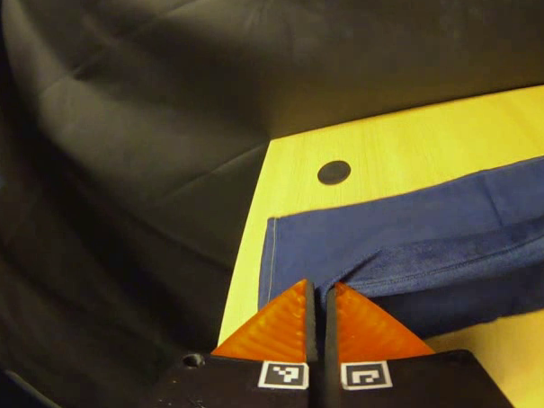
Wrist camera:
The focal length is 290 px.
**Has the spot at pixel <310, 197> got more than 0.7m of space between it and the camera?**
No

